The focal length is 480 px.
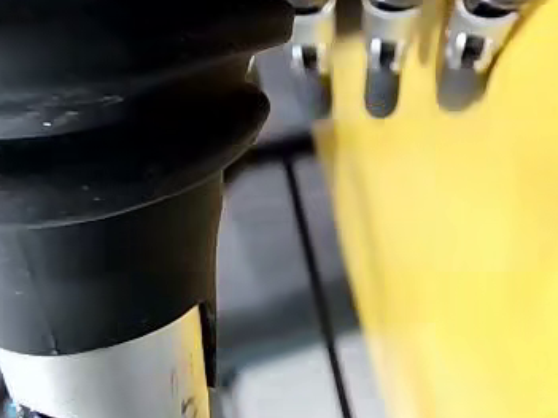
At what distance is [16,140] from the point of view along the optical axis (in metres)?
0.055

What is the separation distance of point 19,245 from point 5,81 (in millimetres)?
22

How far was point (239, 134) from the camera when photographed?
2.49 inches

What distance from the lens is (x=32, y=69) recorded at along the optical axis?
4.6 cm

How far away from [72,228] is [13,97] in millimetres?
17

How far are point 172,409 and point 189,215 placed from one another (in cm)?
3.4

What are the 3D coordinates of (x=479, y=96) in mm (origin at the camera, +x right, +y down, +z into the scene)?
(69, -39, 159)

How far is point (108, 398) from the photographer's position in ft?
0.246

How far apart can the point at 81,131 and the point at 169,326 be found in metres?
0.033

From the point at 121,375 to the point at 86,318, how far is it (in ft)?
0.038

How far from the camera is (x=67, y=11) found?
0.045 m

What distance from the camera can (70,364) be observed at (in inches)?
2.83

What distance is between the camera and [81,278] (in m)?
0.065

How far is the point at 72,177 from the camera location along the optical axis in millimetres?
54

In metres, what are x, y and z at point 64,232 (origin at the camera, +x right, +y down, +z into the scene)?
(-0.025, 0.003, 0.061)

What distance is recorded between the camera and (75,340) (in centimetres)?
7.0

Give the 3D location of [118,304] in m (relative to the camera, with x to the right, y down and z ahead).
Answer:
(-0.021, 0.013, 0.068)
